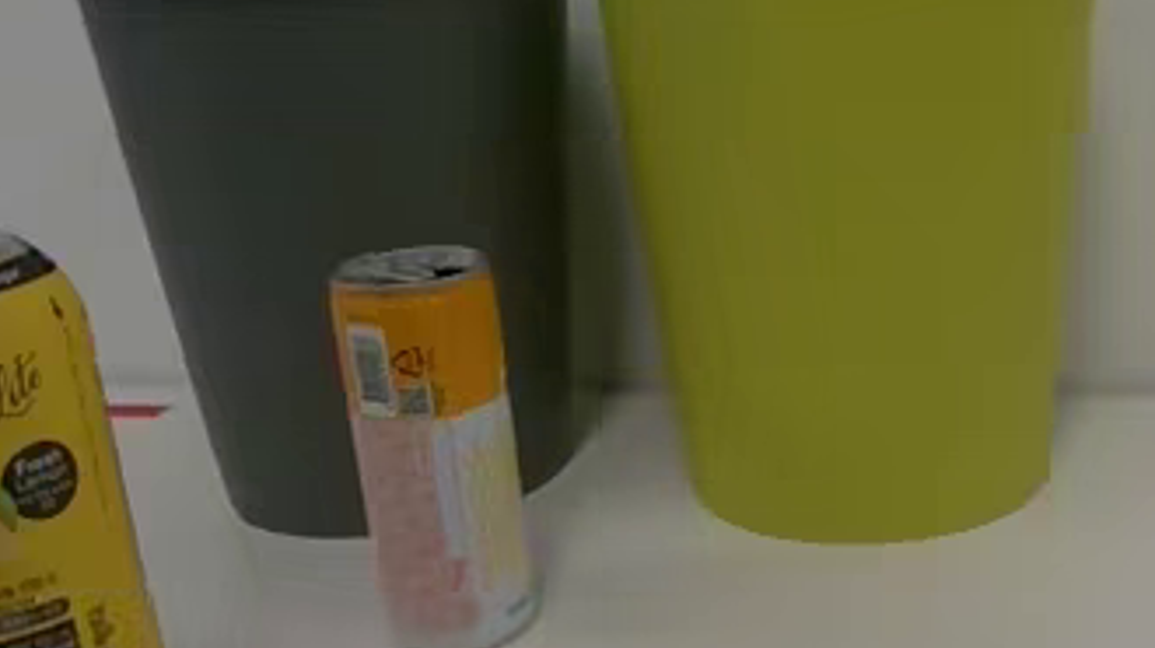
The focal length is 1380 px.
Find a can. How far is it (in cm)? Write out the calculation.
Position in the image: (439, 450)
Edge pixels: (359, 464), (515, 440)
Span in pixels = √((515 - 359)² + (464 - 440)²) = 158 px
Physical span ≈ 5.1 cm
Depth = focal length × physical span / span in pixels = 1380 × 5.1 / 158 = 44.5 cm
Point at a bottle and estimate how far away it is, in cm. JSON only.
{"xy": [26, 569], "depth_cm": 34.0}
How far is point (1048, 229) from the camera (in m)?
0.535
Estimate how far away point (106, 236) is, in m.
0.772
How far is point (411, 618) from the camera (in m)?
0.469
